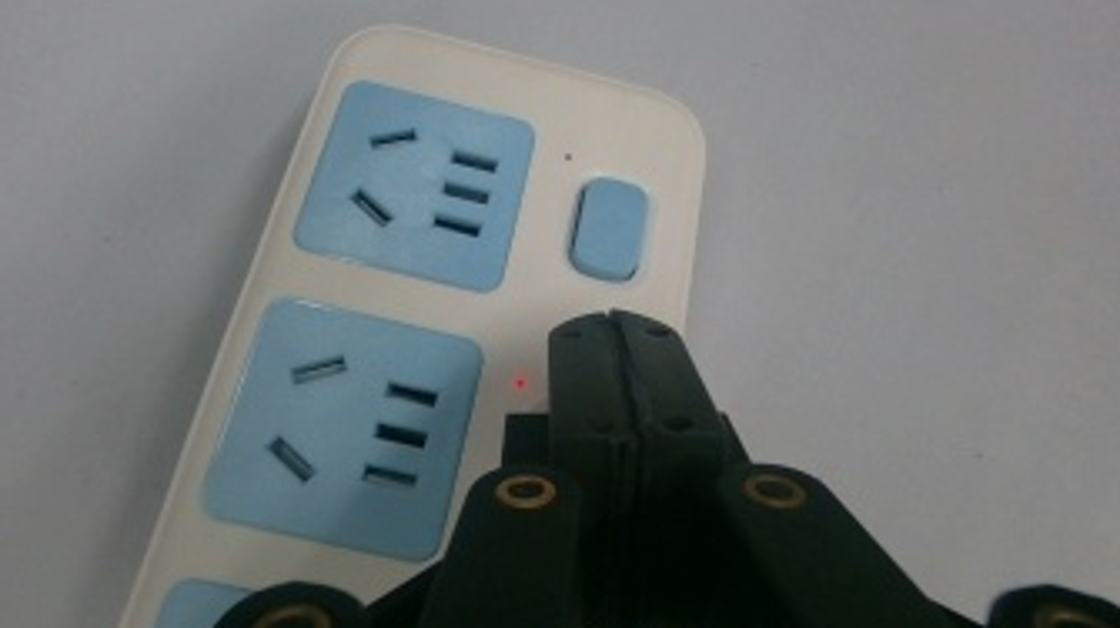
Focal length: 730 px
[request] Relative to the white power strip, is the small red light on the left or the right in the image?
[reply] right
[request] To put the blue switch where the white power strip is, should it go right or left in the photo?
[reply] left
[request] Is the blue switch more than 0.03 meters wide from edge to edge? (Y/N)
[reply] N
